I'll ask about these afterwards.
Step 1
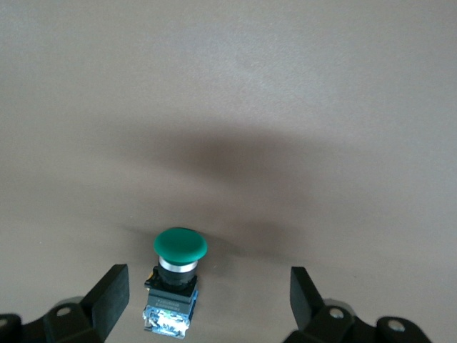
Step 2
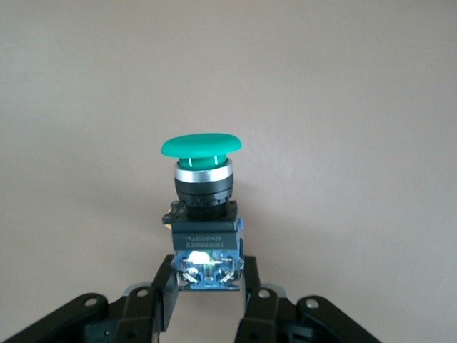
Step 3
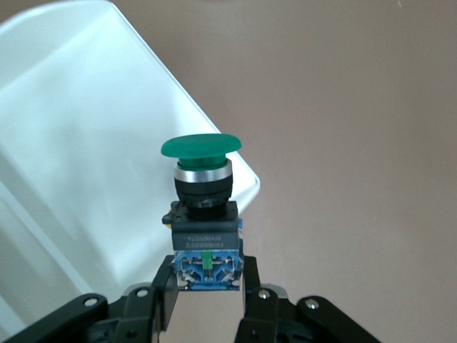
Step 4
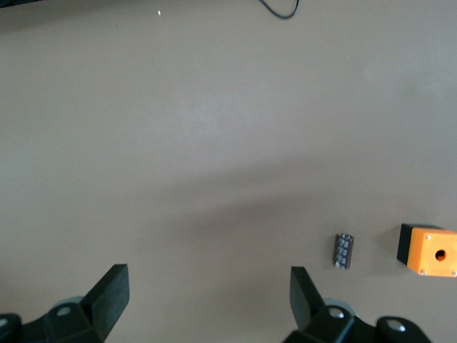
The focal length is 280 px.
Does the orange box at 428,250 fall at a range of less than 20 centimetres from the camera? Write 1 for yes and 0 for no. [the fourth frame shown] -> 0
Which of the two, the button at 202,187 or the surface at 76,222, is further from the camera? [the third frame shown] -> The surface at 76,222.
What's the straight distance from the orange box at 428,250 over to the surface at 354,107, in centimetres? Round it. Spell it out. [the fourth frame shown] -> Twenty-nine centimetres.
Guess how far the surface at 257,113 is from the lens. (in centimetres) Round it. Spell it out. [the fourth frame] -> Fifty-one centimetres.
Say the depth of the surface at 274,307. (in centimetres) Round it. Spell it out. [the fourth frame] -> Fifty-six centimetres.
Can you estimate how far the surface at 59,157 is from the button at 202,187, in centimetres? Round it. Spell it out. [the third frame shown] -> Twenty-six centimetres.
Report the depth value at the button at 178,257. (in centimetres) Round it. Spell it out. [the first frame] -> Nineteen centimetres.
